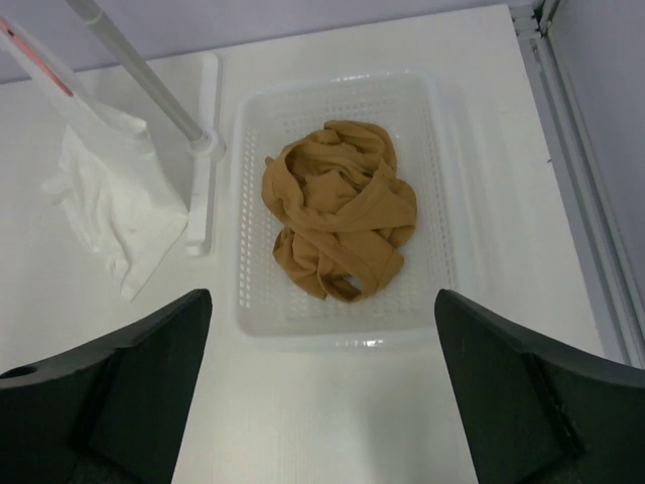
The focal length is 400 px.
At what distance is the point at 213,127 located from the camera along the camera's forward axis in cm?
63.7

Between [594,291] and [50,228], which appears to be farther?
[50,228]

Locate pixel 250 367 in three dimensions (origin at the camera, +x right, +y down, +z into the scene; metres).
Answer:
(-0.098, 0.156, 0.509)

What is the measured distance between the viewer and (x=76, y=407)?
0.069 meters

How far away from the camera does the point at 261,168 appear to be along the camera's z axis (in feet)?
1.762

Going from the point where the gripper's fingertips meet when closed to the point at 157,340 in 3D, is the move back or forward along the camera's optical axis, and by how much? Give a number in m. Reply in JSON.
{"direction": "back", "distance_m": 0.047}

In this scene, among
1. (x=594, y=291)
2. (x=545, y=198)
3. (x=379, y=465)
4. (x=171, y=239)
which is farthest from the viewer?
(x=171, y=239)

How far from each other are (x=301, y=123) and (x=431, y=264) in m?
0.272

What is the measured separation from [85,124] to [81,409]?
44.2 centimetres

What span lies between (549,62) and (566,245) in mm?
314

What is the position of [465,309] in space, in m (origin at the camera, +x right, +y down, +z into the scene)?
(0.042, 0.019, 0.120)

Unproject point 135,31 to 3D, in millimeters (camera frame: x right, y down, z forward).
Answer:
(-332, -373, 679)

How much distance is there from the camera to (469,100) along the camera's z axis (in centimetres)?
59.4

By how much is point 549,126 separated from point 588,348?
0.315 metres

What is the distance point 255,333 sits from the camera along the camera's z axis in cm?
43.6

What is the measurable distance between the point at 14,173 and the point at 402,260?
0.683 metres

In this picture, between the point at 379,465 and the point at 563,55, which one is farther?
the point at 563,55

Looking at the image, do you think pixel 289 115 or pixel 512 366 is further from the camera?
pixel 289 115

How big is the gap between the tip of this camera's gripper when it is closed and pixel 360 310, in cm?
36.8

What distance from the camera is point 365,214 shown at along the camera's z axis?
1.602ft

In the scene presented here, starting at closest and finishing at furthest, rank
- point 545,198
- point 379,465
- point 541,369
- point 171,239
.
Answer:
point 541,369 < point 379,465 < point 545,198 < point 171,239

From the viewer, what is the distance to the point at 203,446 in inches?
19.09

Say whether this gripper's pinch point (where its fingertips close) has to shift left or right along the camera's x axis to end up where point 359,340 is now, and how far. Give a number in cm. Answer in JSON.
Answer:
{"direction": "right", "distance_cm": 3.6}

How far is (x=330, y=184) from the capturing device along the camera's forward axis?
1.637ft

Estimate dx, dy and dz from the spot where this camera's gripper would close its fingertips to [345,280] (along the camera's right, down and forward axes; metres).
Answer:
(0.026, 0.025, 0.361)

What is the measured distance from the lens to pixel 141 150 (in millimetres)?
452

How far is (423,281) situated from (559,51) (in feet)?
1.469
